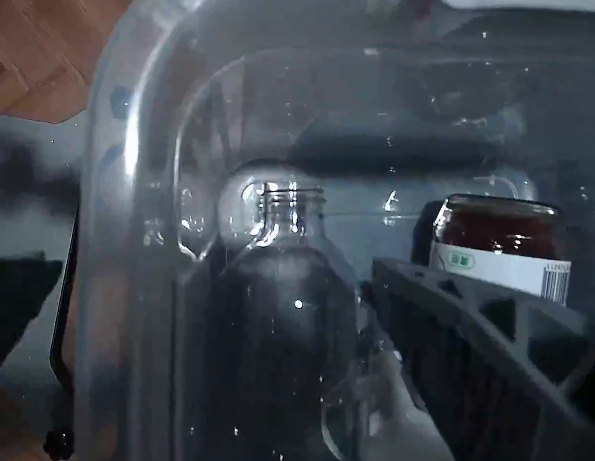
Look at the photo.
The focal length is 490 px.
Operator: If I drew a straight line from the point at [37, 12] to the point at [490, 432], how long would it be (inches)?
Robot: 44.5 in
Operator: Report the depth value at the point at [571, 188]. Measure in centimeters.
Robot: 26.6 cm
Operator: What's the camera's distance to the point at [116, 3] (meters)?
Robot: 0.934 m
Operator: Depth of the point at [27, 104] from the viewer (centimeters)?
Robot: 92.0 cm
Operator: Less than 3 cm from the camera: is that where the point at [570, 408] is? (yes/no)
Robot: No
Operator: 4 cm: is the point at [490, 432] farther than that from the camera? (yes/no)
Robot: Yes
